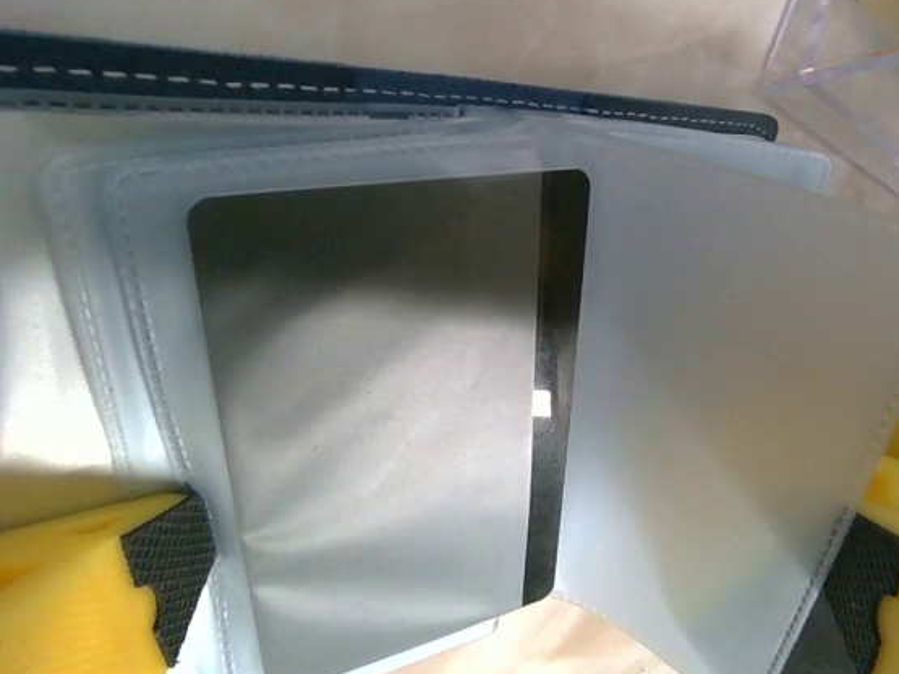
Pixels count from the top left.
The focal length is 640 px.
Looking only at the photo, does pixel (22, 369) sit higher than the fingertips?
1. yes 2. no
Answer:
1. yes
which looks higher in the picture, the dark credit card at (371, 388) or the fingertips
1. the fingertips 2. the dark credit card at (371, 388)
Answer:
2. the dark credit card at (371, 388)
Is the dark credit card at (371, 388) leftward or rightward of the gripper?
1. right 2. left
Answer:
2. left
